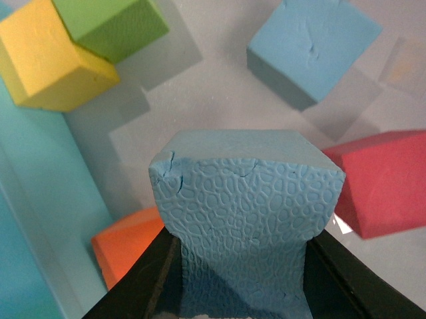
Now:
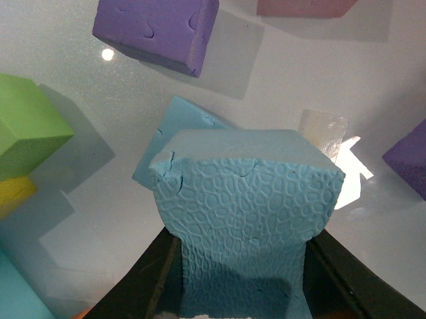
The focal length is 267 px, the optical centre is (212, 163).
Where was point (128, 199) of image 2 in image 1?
[207, 104]
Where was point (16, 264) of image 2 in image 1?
[81, 155]
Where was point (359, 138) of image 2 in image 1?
out of view
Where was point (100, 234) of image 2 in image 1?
[171, 136]
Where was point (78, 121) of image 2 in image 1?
[175, 21]
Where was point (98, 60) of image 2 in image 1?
out of view
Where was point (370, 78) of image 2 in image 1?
out of view
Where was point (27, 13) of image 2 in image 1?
out of view
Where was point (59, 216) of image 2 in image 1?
[134, 113]
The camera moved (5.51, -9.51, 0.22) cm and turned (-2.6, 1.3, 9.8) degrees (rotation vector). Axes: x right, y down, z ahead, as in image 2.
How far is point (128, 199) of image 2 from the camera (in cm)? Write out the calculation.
Match in image 1: (207, 104)
Lens distortion: small
Corrected for the turn = (207, 104) rotated by (2.6, -1.3, -9.8) degrees = (190, 93)
Parallax in y = 93 − 199 = -106 px
Pixels from centre = 93 − 163 = -70 px
Depth = (focal length × move down − pixels from centre × move ahead) / parallax = (267 × (-9.51) − (-70) × 0.22) / (-106) = (-2539.17 − (-15.4)) / (-106) = -2523.77 / (-106) = 23.8 cm
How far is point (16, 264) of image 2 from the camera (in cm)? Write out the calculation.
Match in image 1: (81, 155)
Lens distortion: small
Corrected for the turn = (81, 155) rotated by (2.6, -1.3, -9.8) degrees = (73, 166)
Parallax in y = 166 − 264 = -98 px
Pixels from centre = 166 − 163 = 3 px
Depth = (focal length × move down − pixels from centre × move ahead) / parallax = (267 × (-9.51) − 3 × 0.22) / (-98) = (-2539.17 − 0.66) / (-98) = -2539.83 / (-98) = 25.9 cm
